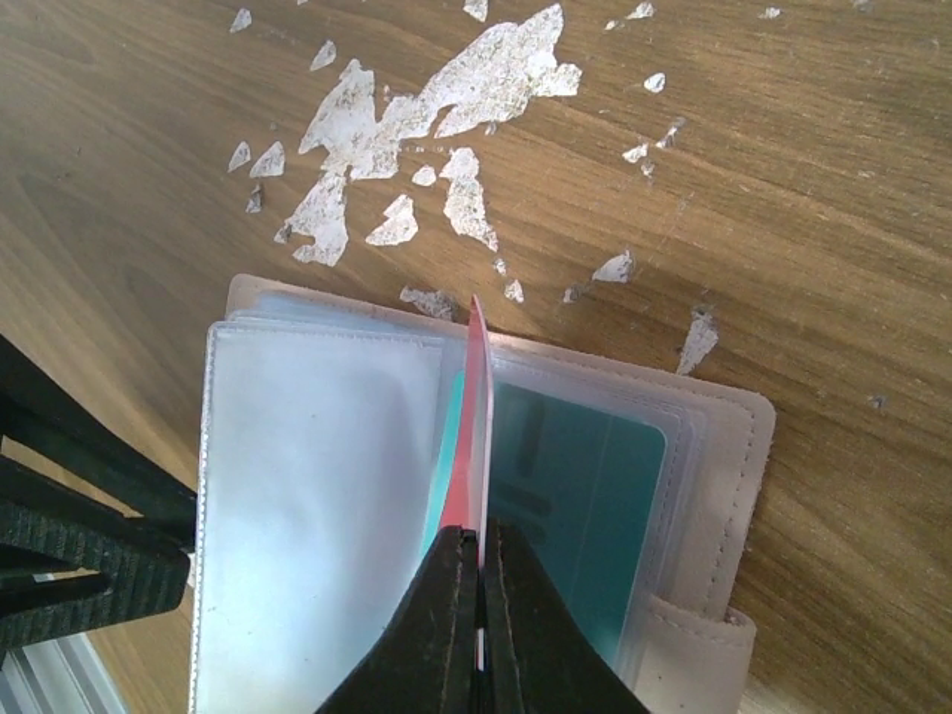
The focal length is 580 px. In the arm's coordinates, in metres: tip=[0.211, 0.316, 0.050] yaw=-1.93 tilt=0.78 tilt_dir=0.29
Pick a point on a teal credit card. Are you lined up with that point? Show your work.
Teal credit card: at (573, 469)
Where the gripper would land if it went straight down: (570, 528)
Offset right in the image ≈ 0.001 m
Offset up in the image ≈ 0.013 m
Image right, in the arm's axes = (cos(yaw), sin(yaw)) = (cos(-1.93), sin(-1.93)) = (-0.352, -0.936)
Image up, in the arm's axes = (-sin(yaw), cos(yaw)) = (0.936, -0.352)
Move = offset right * image right + offset up * image up = 0.001 * (-0.352, -0.936) + 0.013 * (0.936, -0.352) = (0.012, -0.006) m
Target = tip + move = (0.211, 0.316) + (0.012, -0.006) = (0.223, 0.310) m
Length of the move = sqrt(0.012^2 + (-0.006)^2) = 0.013 m
Lined up (within 0.02 m)? 0.013 < 0.02, so yes
